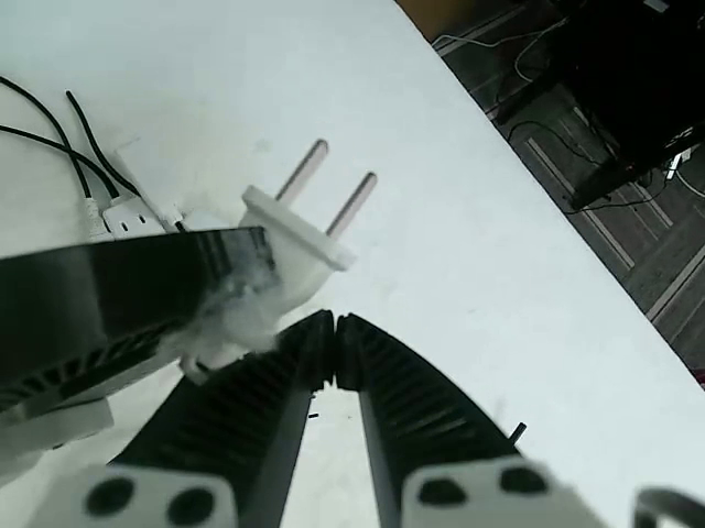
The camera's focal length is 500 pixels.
1. What's the depth to the socket @ (118, 217)?
0.358 m
2. Point (109, 449) closer than point (241, 77)?
Yes
3. Distance of the bench @ (165, 66) relative to the socket @ (118, 217)?
0.139 m
4. Checking: how far is point (327, 484) from my camera right now?
0.344 m
5. How far does the camera sit from the bench @ (165, 66)?
0.411 m
